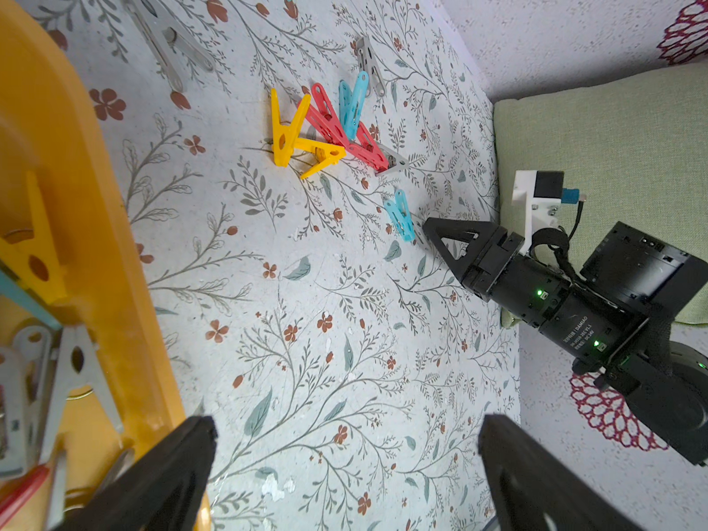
* **the teal clothespin at [350, 96] gripper-relative location:** 3 millimeters left, 94 millimeters up, 281 millimeters forward.
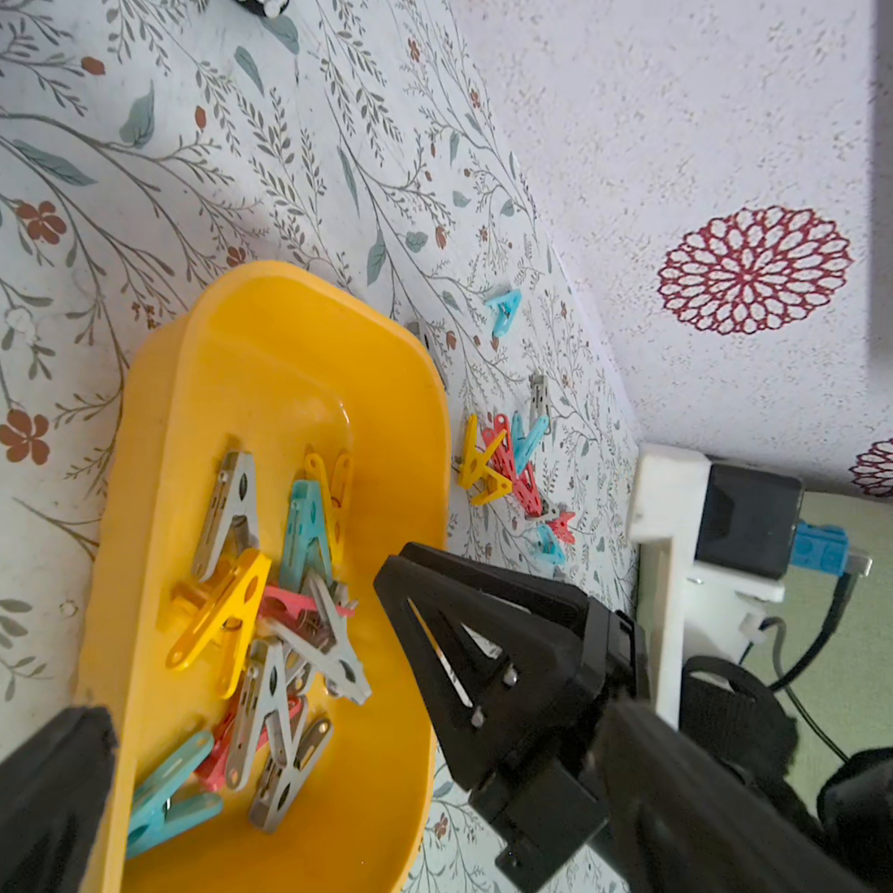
* **the teal clothespin at [160, 814] gripper-relative location:** 82 millimeters left, 139 millimeters down, 66 millimeters forward.
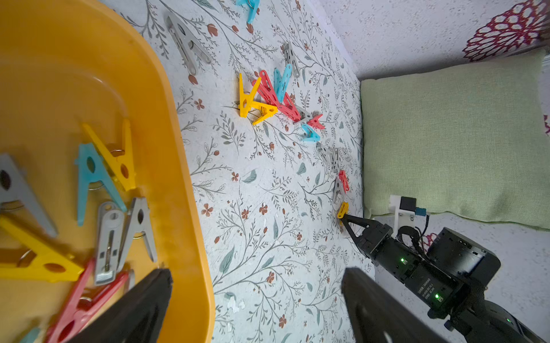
* **the teal clothespin at [92, 172] gripper-relative location:** 128 millimeters left, 21 millimeters up, 68 millimeters forward.
